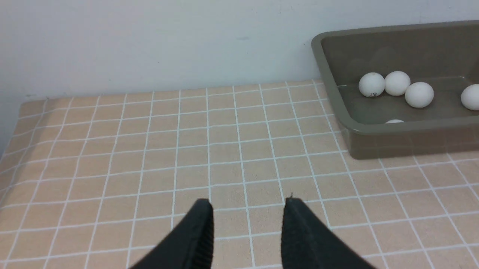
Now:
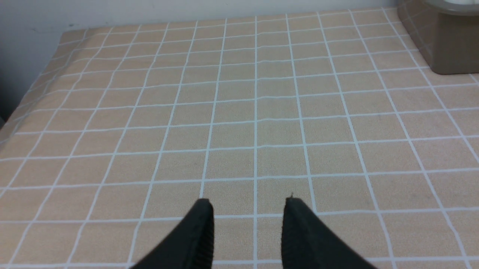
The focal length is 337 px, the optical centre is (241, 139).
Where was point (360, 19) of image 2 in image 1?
[295, 94]
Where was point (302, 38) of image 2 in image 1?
[247, 116]
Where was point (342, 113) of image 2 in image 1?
[280, 201]
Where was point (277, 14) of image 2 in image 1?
[225, 86]
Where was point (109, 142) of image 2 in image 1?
[82, 240]
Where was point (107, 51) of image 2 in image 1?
[70, 131]
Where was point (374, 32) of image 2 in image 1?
[307, 111]
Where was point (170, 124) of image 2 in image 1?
[136, 218]
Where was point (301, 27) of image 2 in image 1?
[246, 104]
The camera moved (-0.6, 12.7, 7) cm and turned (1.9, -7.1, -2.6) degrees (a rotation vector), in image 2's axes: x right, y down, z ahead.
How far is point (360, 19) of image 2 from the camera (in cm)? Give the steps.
Same point in image 1: (295, 94)
Lens distortion: small
With the camera's turn undone = (295, 94) rotated by (-1.9, 7.1, 2.6) degrees = (340, 108)
Parallax in y = 108 - 19 = 89 px
Pixels from centre = 108 - 139 = -31 px
Depth = (focal length × move down - pixels from centre × move ahead) / parallax = (337 × 12.7 - (-31) × 7) / 89 = (4279.9 - (-217)) / 89 = 4496.9 / 89 = 50.5 cm
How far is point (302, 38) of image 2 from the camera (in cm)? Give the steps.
Same point in image 1: (247, 116)
Lens distortion: small
With the camera's turn undone = (247, 116) rotated by (-1.9, 7.1, 2.6) degrees = (290, 128)
Parallax in y = 128 - 38 = 90 px
Pixels from centre = 128 - 139 = -11 px
Depth = (focal length × move down - pixels from centre × move ahead) / parallax = (337 × 12.7 - (-11) × 7) / 90 = (4279.9 - (-77)) / 90 = 4356.9 / 90 = 48.4 cm
